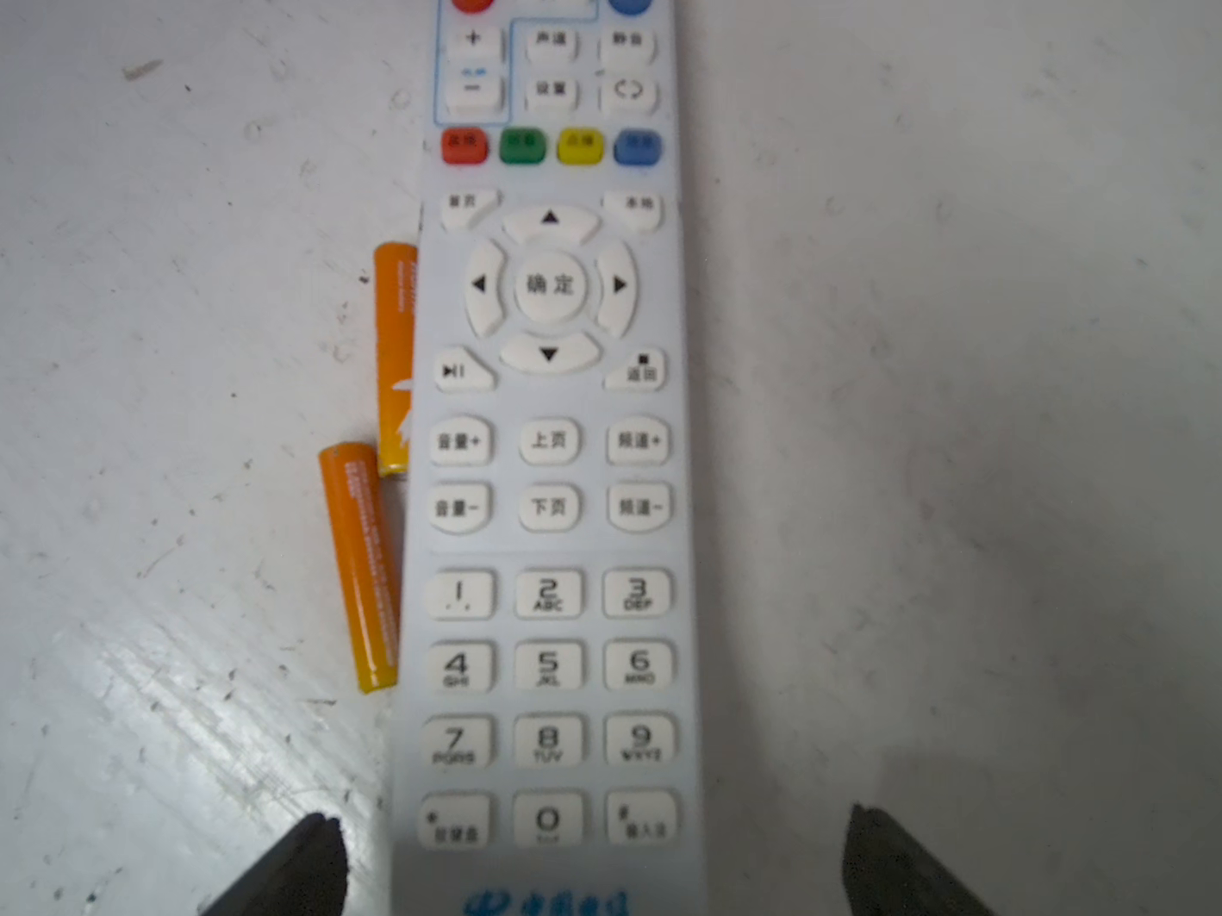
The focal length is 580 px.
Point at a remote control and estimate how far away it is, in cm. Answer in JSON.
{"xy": [549, 867], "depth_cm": 9.0}
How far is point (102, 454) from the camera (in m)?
0.115
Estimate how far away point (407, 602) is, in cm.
9.7
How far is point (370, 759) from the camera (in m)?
0.111
